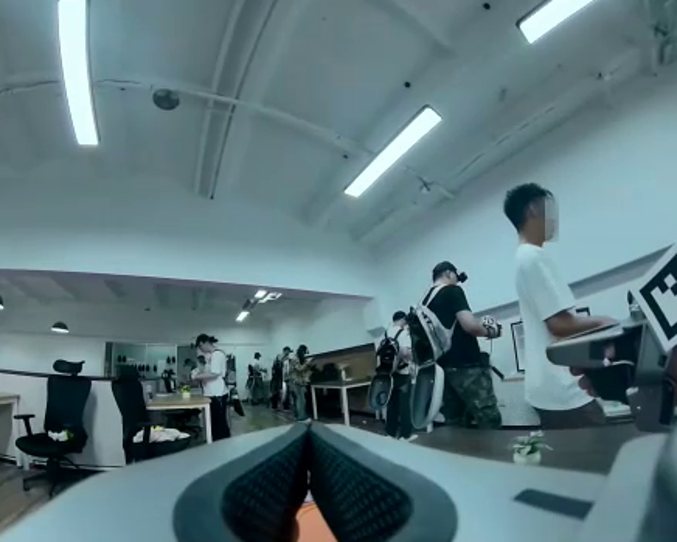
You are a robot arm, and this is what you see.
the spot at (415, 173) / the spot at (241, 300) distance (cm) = 421.8
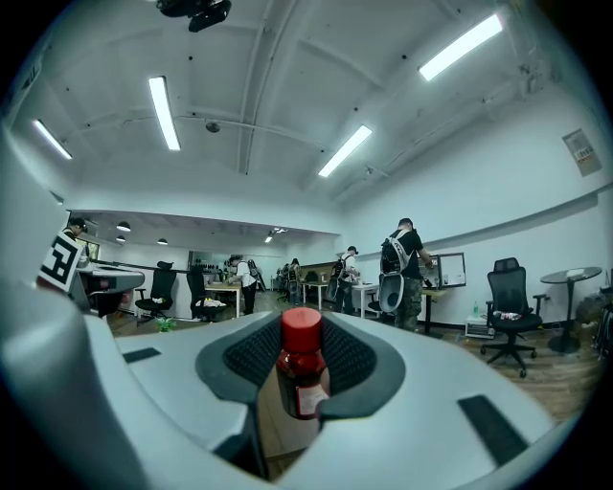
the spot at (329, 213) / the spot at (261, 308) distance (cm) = 335.1
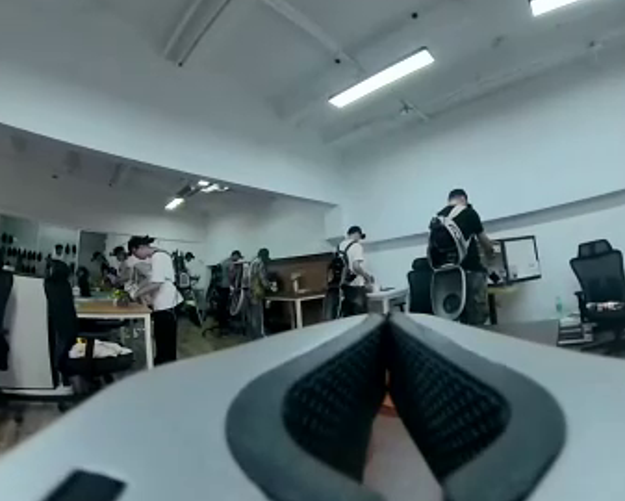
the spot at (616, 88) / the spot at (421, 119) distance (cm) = 256.2
